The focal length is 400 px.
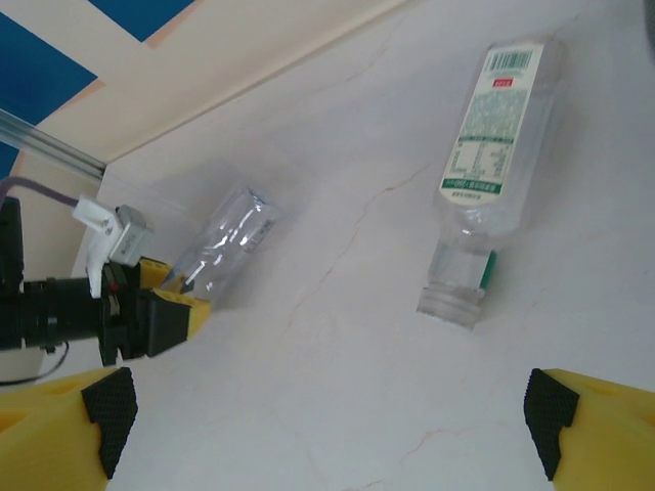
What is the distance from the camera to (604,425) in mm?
70

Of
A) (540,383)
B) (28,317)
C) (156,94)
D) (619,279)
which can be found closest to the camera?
(540,383)

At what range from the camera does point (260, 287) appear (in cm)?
43.4

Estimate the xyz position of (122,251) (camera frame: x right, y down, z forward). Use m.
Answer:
(-0.172, 0.005, 0.339)

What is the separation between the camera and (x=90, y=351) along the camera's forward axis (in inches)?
23.69

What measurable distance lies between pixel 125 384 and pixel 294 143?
0.426 metres

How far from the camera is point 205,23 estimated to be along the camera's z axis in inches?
20.80

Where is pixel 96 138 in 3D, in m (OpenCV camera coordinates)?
(-0.456, -0.213, 0.794)

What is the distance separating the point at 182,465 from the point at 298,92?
453 millimetres

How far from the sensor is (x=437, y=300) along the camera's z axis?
0.875 ft

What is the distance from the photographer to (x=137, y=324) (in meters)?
0.350

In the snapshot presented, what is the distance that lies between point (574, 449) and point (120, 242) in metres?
0.341

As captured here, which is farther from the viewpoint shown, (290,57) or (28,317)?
(290,57)

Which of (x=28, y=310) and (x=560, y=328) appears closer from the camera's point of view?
(x=560, y=328)

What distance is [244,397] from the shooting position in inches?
15.49

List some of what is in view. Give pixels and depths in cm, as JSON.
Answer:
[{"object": "loose bottle", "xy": [481, 195], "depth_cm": 25.6}]

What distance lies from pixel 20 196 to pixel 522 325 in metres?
0.886

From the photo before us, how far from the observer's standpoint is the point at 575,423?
7.8cm
